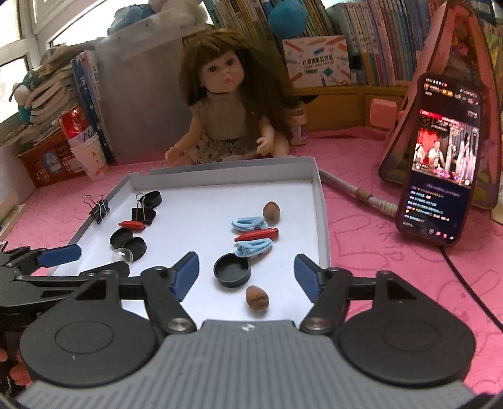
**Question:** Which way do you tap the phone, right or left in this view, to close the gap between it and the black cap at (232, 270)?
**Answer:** Left.

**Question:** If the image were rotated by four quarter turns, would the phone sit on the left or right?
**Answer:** Right.

